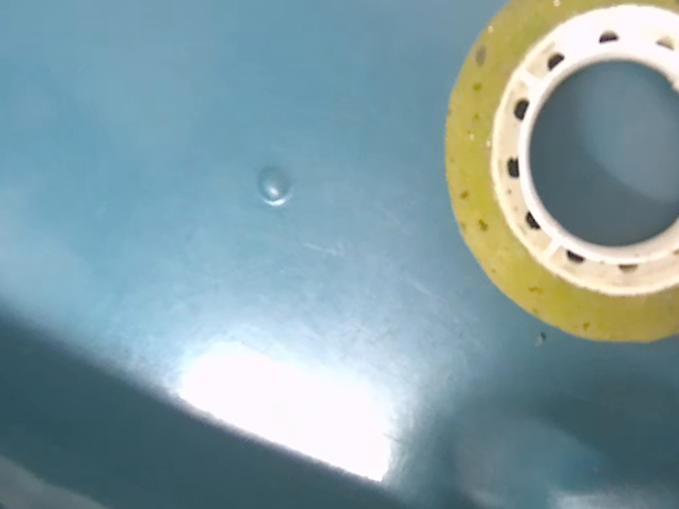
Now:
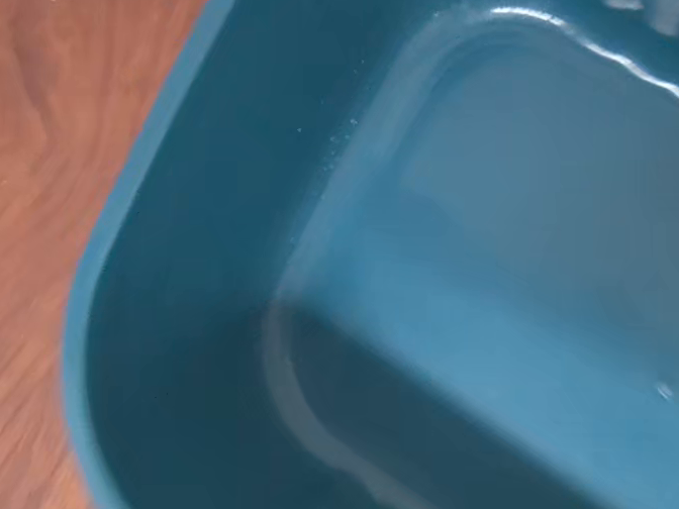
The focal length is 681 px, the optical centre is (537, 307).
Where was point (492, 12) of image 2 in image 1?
out of view
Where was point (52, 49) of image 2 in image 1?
out of view
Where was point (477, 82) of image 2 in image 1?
out of view
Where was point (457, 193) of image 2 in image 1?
out of view
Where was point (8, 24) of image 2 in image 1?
out of view
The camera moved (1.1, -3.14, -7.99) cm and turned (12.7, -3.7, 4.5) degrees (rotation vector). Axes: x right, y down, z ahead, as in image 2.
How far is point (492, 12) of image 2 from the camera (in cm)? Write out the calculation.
Same point in image 1: out of view, so can't triangulate
Depth by eye: about 19.3 cm
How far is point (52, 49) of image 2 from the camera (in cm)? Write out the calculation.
Same point in image 1: out of view, so can't triangulate
Depth by eye: about 21.2 cm
